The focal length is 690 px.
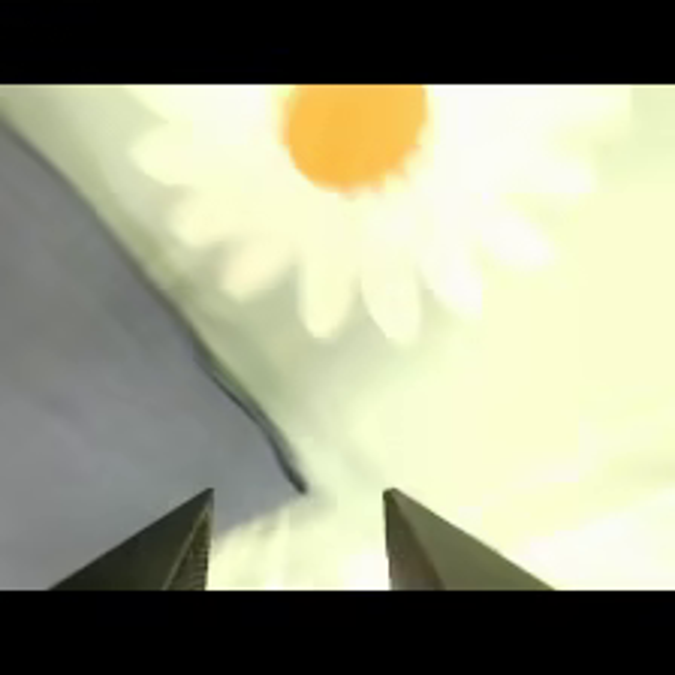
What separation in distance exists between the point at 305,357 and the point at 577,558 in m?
0.114

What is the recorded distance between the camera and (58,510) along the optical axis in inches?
11.46

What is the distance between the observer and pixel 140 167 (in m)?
0.218

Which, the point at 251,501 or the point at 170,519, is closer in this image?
the point at 170,519

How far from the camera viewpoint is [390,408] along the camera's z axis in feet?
0.756

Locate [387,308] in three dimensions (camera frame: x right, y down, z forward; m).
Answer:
(0.029, -0.021, 0.216)

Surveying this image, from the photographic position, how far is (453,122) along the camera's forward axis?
0.188 metres

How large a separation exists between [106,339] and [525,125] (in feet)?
0.505

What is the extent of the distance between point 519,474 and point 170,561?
129 millimetres

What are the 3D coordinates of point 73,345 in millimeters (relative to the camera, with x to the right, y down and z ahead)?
(-81, -11, 254)

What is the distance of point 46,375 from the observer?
26.2 centimetres

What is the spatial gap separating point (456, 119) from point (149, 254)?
10.6 cm

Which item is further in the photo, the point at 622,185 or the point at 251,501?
the point at 251,501

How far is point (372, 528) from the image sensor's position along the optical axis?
0.829 ft

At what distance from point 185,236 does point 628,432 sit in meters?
0.151

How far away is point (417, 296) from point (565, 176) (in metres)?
0.052

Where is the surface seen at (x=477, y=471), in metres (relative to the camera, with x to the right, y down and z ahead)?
(0.062, 0.032, 0.231)

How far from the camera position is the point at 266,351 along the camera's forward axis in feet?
0.767

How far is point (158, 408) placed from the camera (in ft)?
0.844

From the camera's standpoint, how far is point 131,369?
0.827 feet
